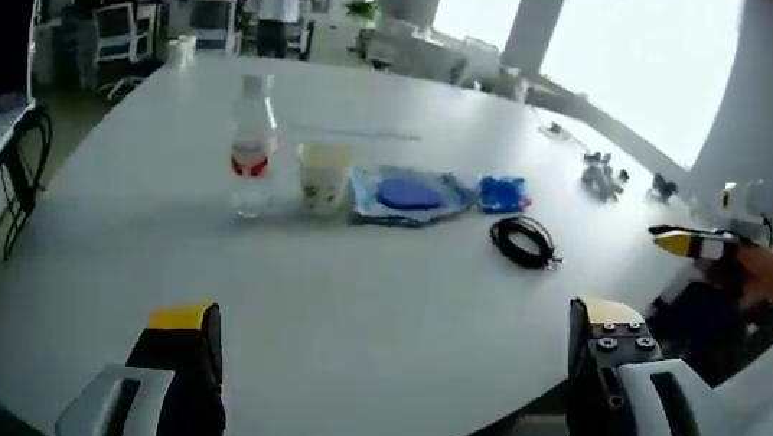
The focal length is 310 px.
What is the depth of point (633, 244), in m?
0.556
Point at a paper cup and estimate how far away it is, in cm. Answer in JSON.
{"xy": [319, 186], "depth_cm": 36.5}
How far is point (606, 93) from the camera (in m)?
2.010
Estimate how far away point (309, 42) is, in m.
2.947
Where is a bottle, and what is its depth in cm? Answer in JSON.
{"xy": [255, 123], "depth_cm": 30.1}
